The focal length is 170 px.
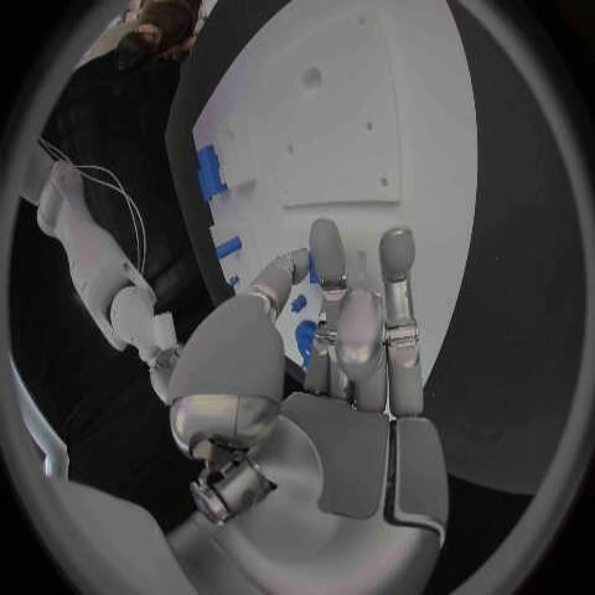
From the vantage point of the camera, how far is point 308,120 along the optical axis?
4.17 inches

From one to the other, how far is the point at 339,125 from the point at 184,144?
420mm

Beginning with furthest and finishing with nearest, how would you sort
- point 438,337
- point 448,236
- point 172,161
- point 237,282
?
1. point 172,161
2. point 237,282
3. point 438,337
4. point 448,236

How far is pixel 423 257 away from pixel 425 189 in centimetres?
3.9

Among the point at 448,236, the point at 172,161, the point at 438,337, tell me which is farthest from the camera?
the point at 172,161

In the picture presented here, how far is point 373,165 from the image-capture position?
9.3 cm

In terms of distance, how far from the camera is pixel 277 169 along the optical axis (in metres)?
0.148

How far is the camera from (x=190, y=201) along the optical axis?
378mm

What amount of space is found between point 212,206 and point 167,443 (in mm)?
918

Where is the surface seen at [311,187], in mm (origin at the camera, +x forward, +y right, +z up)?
(131, 10, 74)

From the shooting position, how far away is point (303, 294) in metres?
0.209

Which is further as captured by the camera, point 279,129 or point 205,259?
point 205,259

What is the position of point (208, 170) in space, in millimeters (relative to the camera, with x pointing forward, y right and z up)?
(190, -127, 142)

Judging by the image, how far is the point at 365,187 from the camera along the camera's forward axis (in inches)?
4.09

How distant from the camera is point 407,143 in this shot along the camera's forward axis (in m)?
0.078

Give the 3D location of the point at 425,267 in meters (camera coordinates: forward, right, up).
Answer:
(0.103, 0.092, 0.018)

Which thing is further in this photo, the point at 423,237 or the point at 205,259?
the point at 205,259

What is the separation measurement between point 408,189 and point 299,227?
0.335 ft

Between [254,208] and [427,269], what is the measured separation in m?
0.194

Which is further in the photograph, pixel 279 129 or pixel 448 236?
pixel 279 129

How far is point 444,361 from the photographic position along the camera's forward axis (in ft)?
0.390

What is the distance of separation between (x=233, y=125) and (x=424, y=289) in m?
0.235

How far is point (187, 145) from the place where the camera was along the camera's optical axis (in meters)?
0.279
